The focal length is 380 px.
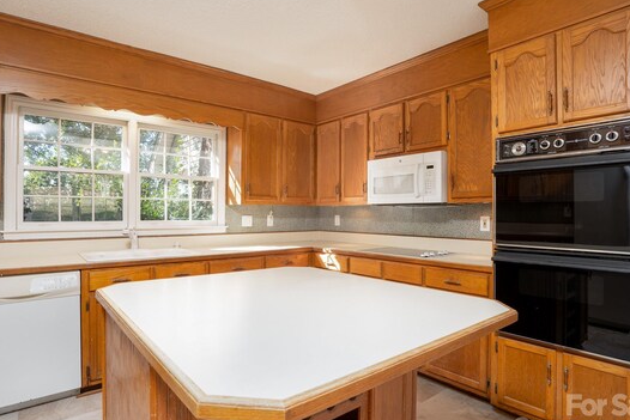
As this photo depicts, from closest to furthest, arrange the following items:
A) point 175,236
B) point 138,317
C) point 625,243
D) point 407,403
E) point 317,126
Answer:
1. point 138,317
2. point 407,403
3. point 625,243
4. point 175,236
5. point 317,126

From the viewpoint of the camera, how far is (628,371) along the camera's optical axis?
6.03ft

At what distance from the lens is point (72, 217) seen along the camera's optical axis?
3.04m

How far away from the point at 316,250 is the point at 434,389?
5.14 ft

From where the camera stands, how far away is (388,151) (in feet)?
11.4

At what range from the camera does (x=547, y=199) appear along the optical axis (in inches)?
81.8

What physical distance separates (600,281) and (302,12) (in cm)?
228

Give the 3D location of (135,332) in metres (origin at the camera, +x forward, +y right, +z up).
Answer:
(1.01, -0.48, -0.33)

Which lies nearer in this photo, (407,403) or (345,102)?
(407,403)

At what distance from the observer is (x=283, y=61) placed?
3.27 meters

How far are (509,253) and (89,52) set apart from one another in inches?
127

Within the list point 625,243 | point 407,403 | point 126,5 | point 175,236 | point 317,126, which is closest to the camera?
point 407,403

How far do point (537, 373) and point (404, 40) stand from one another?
7.85 feet

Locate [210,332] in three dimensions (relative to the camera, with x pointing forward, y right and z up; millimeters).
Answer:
(999, -279, -325)

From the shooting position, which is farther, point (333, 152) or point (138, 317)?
point (333, 152)

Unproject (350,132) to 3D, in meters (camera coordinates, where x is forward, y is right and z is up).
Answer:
(3.86, 0.36, 0.80)

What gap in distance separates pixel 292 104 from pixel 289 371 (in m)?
3.62

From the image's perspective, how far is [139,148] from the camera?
338 centimetres

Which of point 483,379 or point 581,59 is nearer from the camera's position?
point 581,59

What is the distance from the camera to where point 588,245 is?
1.94 metres

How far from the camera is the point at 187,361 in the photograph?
0.80 meters

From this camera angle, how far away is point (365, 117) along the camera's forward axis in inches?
145

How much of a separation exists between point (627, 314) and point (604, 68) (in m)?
1.21
